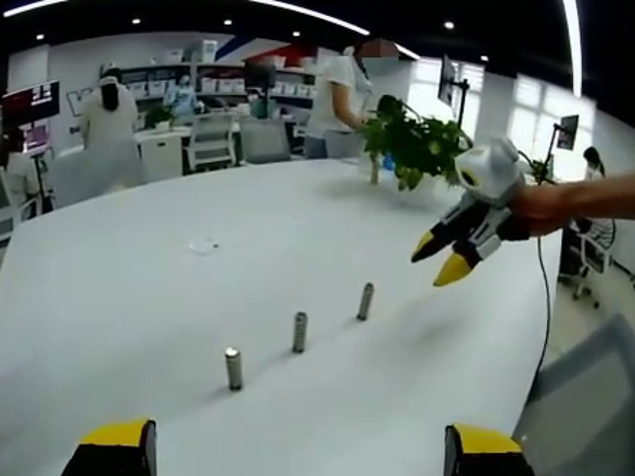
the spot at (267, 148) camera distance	2.58 m
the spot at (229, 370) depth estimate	0.27 m
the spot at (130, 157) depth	1.14 m
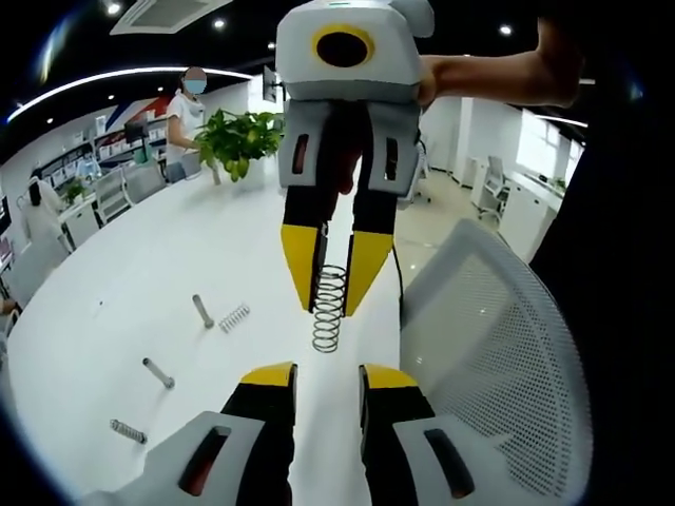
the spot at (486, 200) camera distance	2.61 m
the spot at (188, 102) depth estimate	0.99 m
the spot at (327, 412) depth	0.20 m
